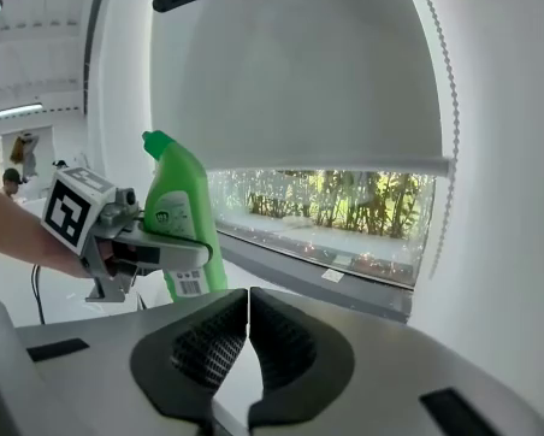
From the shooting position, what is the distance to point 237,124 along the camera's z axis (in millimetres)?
293

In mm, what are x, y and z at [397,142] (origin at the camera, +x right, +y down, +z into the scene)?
(138, -76, 169)

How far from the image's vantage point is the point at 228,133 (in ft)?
1.027

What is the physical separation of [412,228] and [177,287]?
1.682 ft

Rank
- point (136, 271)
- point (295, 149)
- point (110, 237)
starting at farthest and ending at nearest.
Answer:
point (295, 149), point (136, 271), point (110, 237)

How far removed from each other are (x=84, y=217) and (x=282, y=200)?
0.587 m

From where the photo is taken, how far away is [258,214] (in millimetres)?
756

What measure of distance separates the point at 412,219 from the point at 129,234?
55.7 cm

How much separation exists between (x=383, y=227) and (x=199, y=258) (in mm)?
467

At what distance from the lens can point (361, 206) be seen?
19.41 inches

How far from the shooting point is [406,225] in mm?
421

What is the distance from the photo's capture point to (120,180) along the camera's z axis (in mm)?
552

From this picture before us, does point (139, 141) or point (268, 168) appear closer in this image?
point (268, 168)

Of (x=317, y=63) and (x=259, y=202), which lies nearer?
(x=317, y=63)

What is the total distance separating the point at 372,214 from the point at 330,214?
128mm

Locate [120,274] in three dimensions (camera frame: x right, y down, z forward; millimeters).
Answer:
(-173, 71, 168)

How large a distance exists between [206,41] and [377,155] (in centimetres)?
40.5

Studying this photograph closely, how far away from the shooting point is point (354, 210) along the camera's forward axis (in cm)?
51.1

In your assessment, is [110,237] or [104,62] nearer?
[110,237]

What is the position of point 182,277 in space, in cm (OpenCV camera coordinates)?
(-10.9, 7.6, 20.5)

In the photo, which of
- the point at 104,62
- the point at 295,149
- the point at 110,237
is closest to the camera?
the point at 110,237

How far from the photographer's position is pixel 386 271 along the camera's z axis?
1.341ft

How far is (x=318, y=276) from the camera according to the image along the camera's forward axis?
43.2 cm
